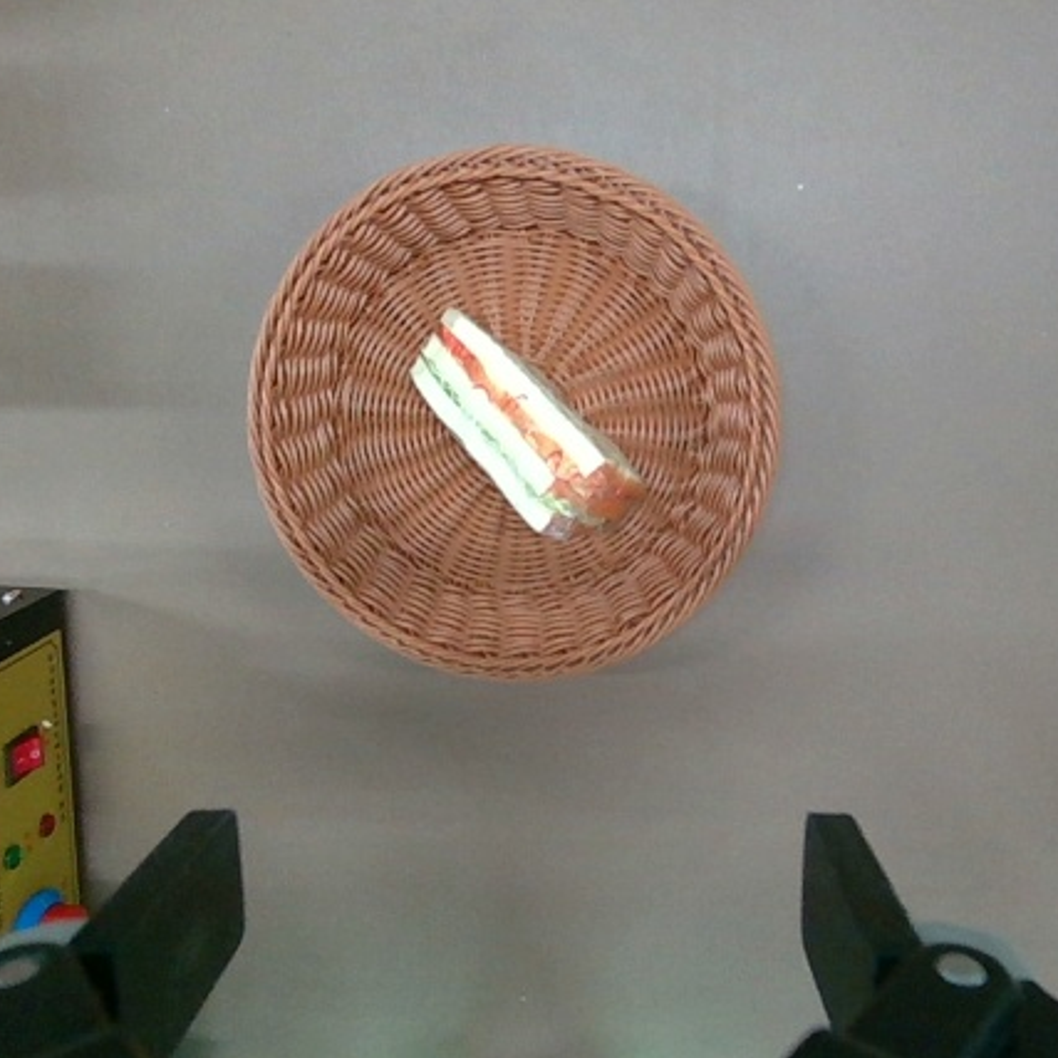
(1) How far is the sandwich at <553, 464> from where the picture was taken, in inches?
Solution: It's about 18.5 inches away.
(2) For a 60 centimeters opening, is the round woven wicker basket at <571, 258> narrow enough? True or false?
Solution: true
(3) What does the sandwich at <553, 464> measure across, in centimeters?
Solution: Roughly 5.2 centimeters.
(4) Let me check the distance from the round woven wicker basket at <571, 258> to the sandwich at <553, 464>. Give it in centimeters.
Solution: Just about 14.9 centimeters.
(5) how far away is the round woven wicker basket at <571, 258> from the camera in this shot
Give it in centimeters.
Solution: Roughly 55.3 centimeters from the viewpoint.
